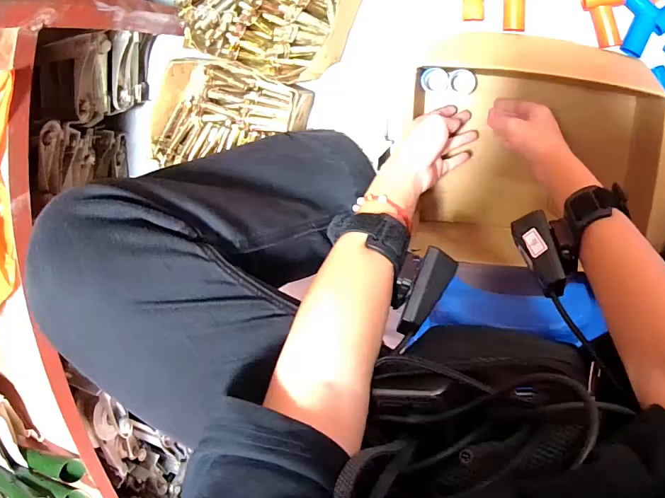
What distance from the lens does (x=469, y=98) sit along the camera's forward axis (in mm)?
484

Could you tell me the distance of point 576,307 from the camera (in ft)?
1.056

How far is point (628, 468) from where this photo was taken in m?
0.146

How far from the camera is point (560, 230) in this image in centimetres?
31.2

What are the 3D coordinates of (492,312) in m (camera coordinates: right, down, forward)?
(0.160, 0.065, 0.416)

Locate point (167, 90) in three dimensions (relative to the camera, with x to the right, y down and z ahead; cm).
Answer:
(-24.2, -20.9, 54.4)

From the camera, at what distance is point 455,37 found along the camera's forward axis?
45.0 centimetres

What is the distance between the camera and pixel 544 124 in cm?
35.7

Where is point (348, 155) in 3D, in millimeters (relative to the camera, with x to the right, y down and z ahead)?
(13, -97, 450)

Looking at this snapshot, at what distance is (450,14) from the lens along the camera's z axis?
0.444 metres

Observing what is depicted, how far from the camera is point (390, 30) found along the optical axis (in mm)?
478

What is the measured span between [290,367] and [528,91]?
0.474 metres

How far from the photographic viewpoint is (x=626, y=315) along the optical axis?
234 millimetres
